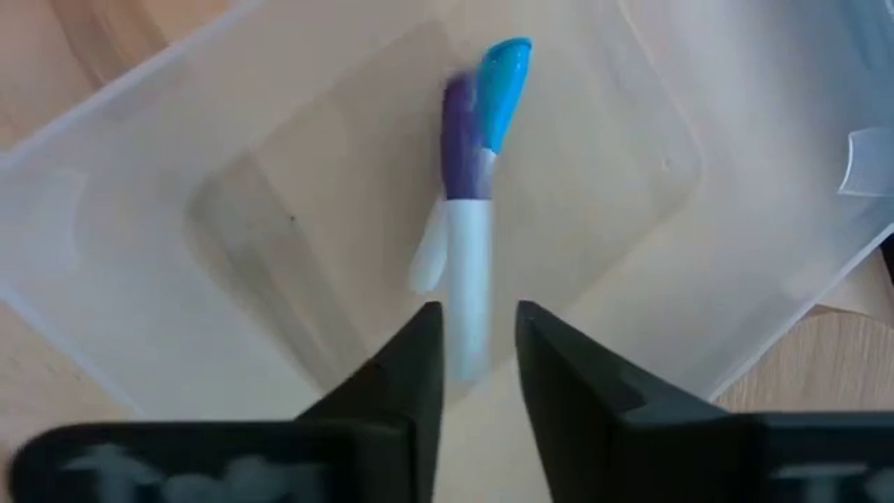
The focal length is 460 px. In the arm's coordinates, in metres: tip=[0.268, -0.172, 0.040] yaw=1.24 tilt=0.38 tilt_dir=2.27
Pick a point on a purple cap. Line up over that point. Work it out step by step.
Purple cap: at (464, 173)
Going straight down, the gripper lands at: (448, 298)
Error right in the image ≈ 0.001 m
Error up in the image ≈ 0.040 m
Image right, in the arm's axes = (cos(yaw), sin(yaw)) = (cos(1.24), sin(1.24)) = (0.325, 0.946)
Image up, in the arm's axes = (-sin(yaw), cos(yaw)) = (-0.946, 0.325)
Move = error right * image right + error up * image up = 0.001 * (0.325, 0.946) + 0.040 * (-0.946, 0.325) = (-0.038, 0.014) m
Goal = tip + move = (0.268, -0.172) + (-0.038, 0.014) = (0.230, -0.158) m
Distance to move = sqrt((-0.038)^2 + 0.014^2) = 0.040 m
Lined up already (within 0.02 m)? 0.040 >= 0.02, so no
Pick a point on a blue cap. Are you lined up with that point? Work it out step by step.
Blue cap: at (500, 70)
Going straight down, the gripper lands at: (448, 298)
Error right in the image ≈ 0.014 m
Error up in the image ≈ 0.073 m
Image right, in the arm's axes = (cos(yaw), sin(yaw)) = (cos(1.24), sin(1.24)) = (0.325, 0.946)
Image up, in the arm's axes = (-sin(yaw), cos(yaw)) = (-0.946, 0.325)
Move = error right * image right + error up * image up = 0.014 * (0.325, 0.946) + 0.073 * (-0.946, 0.325) = (-0.065, 0.037) m
Goal = tip + move = (0.268, -0.172) + (-0.065, 0.037) = (0.203, -0.135) m
Distance to move = sqrt((-0.065)^2 + 0.037^2) = 0.075 m
Lined up (within 0.02 m)? 0.075 >= 0.02, so no
